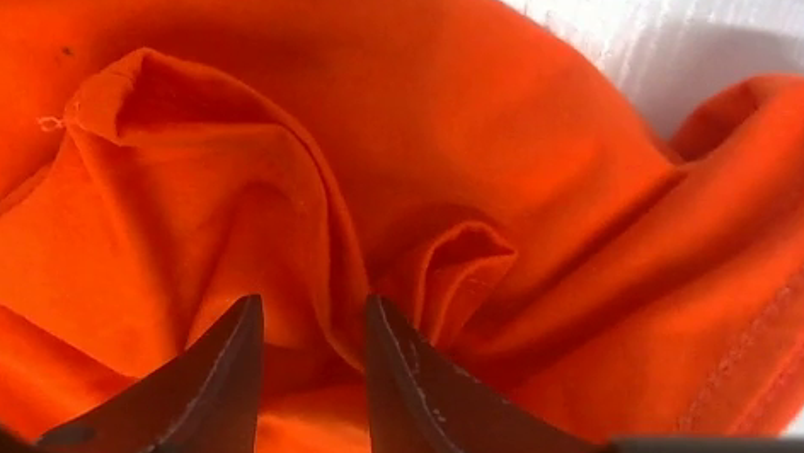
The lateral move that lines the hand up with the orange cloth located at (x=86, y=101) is 1.9 inches left.
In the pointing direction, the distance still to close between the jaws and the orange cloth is 1.3 inches.
